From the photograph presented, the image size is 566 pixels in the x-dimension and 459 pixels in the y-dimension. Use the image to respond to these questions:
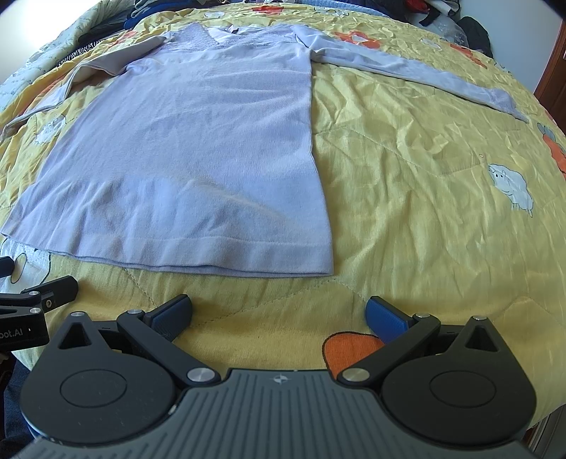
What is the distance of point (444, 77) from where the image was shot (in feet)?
1.102

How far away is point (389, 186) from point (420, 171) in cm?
4.2

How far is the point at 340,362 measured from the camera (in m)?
0.136

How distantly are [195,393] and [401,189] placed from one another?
205mm

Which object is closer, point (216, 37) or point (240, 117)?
point (240, 117)

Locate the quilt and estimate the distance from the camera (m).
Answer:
(424, 176), 0.208 m

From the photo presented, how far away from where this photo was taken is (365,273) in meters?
0.165

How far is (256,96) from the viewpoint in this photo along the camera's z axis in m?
0.256

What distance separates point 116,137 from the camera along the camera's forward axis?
223mm

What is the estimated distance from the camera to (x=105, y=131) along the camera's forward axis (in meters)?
0.229

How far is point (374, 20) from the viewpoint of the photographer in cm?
52.2

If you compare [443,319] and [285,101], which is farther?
[285,101]

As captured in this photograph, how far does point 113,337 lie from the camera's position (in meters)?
0.073

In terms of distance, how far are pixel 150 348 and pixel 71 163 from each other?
0.254 m

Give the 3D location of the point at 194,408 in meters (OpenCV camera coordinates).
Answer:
(-0.018, 0.035, 0.044)

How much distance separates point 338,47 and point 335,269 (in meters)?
0.362

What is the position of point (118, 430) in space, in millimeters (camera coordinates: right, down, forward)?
(-31, 37, 33)

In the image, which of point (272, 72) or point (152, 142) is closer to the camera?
point (152, 142)
